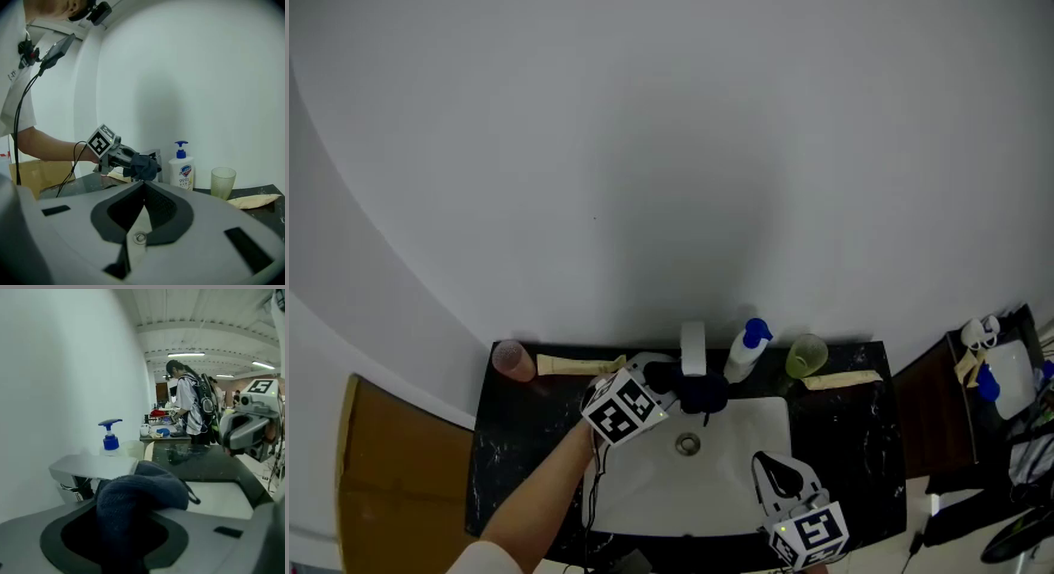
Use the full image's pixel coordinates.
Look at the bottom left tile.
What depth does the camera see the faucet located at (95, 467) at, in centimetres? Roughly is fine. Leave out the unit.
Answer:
9
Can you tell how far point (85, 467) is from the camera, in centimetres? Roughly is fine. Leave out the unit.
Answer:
9
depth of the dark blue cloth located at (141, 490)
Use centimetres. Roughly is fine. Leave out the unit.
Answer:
8
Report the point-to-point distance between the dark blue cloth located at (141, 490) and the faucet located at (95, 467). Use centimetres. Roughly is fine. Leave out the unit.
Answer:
5
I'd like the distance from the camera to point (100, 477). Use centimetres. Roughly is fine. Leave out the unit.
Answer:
8
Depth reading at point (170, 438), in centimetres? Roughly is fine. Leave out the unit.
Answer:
101
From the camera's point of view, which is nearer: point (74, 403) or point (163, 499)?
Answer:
point (163, 499)
